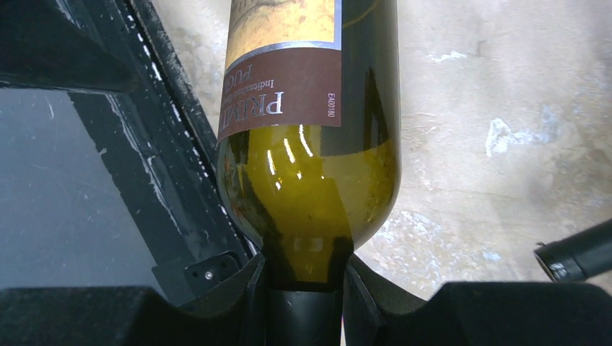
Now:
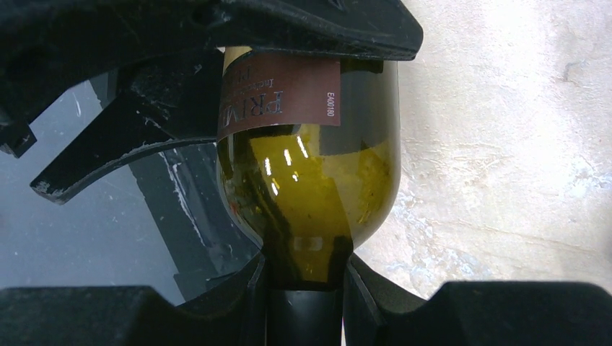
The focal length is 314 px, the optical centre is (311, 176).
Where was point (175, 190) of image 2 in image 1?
[151, 182]
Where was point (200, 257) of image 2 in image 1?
[177, 246]
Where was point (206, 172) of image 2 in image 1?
[180, 162]
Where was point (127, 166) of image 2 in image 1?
[102, 164]
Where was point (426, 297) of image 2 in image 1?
[389, 259]
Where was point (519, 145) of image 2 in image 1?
[451, 112]
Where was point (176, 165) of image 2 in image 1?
[150, 158]
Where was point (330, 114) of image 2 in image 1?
moved
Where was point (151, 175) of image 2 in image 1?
[127, 170]
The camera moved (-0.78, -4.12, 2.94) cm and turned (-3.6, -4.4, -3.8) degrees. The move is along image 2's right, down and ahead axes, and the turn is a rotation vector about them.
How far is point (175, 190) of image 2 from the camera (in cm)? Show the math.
Match in image 1: (151, 182)
Lens distortion: small
With the camera's turn undone = (151, 182) rotated by (3.6, 4.4, 3.8) degrees = (181, 153)
Shift in y = 153 - 190 = -37 px
Pixels from centre = 153 - 176 = -23 px
Depth = (focal length * move down - pixels from centre * move ahead) / shift = (314 * (-4.12) - (-23) * 2.94) / (-37) = (-1293.68 - (-67.62)) / (-37) = -1226.06 / (-37) = 33.1 cm
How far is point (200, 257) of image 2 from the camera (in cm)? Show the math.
Match in image 1: (177, 246)
Lens distortion: small
With the camera's turn undone = (177, 246) rotated by (3.6, 4.4, 3.8) degrees = (202, 216)
Shift in y = 216 - 257 = -41 px
Pixels from centre = 216 - 176 = 40 px
Depth = (focal length * move down - pixels from centre * move ahead) / shift = (314 * (-4.12) - 40 * 2.94) / (-41) = (-1293.68 - 117.6) / (-41) = -1411.28 / (-41) = 34.4 cm
